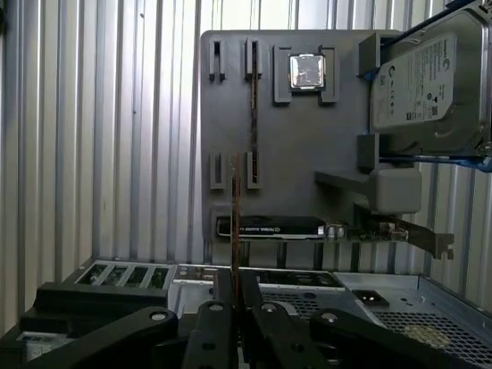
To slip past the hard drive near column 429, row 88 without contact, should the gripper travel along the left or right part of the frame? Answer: Left.
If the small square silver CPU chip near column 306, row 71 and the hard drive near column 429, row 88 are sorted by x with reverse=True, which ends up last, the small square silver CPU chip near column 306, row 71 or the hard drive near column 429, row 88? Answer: The small square silver CPU chip.
